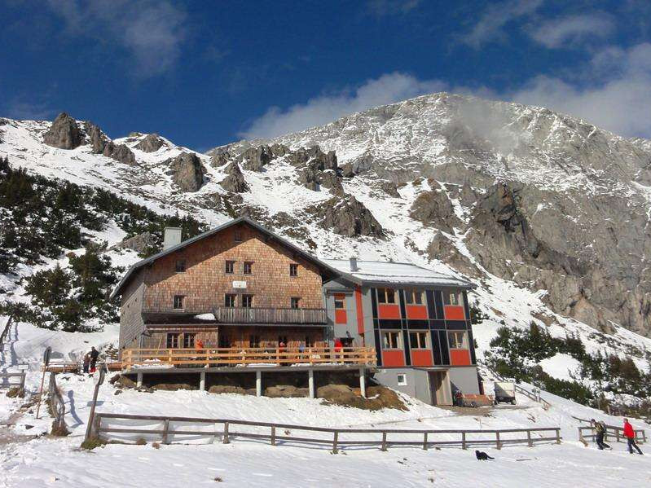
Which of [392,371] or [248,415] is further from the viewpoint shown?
[392,371]

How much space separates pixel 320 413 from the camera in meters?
25.8

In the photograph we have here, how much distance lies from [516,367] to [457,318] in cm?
2412

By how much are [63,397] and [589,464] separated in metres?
22.1

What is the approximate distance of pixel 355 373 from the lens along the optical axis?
30.3m

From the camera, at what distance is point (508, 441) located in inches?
1012

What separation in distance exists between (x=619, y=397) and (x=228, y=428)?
1890 inches

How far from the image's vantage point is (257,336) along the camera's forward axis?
30.5 m

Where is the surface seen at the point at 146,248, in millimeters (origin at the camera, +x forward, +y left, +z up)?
(61873, 21136, -492)

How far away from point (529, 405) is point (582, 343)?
3693 centimetres

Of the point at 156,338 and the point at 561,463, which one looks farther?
the point at 156,338

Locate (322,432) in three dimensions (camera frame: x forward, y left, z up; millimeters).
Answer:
(22946, 156, -8082)

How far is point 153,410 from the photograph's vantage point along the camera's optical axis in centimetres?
2134

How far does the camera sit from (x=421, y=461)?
20.3 m

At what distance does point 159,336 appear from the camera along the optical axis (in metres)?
28.1

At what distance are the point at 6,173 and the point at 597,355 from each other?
82.1m

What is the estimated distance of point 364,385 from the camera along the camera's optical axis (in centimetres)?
2941

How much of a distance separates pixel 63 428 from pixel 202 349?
29.2ft

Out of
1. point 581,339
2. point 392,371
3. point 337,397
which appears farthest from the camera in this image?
point 581,339

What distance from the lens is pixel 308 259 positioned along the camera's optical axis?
109 ft

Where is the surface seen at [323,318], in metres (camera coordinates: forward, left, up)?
(31.51, 0.12, -4.42)

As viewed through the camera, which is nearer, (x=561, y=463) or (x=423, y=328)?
(x=561, y=463)

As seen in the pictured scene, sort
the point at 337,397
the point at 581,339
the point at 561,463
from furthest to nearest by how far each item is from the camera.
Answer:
the point at 581,339 > the point at 337,397 > the point at 561,463
